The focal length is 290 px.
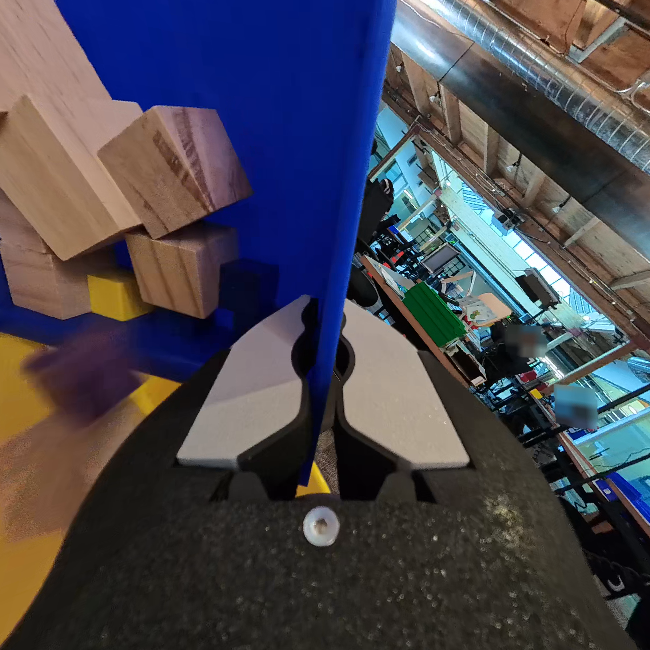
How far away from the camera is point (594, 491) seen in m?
2.005

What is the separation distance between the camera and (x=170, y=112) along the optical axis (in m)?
0.113

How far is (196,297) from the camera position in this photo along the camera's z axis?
0.148 m

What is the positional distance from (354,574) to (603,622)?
3.7 centimetres

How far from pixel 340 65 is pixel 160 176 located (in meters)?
0.095

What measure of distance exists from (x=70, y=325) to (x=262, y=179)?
13.5 cm

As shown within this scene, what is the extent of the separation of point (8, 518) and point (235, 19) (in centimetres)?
26.7

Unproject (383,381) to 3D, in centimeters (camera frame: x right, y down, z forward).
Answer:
(1.7, 1.6, 8.3)

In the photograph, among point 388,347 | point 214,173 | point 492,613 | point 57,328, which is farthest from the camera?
point 57,328

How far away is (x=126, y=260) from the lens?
0.175 m

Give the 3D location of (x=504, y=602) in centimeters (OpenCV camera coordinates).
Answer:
(2.6, 3.9, 4.2)

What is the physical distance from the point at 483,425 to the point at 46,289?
212mm

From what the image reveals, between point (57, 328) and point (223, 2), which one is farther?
point (57, 328)

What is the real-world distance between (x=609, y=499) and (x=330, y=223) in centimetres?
279.5

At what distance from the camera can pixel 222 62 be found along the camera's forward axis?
0.144 metres

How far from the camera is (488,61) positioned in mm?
3327

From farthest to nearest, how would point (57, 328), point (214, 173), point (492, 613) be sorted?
point (57, 328), point (214, 173), point (492, 613)

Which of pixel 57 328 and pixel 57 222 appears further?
pixel 57 328

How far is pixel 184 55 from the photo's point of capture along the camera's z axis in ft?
0.479

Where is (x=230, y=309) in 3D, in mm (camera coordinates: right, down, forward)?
(-52, -9, 162)

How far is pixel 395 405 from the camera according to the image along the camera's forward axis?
0.250ft

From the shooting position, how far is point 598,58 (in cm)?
275.4
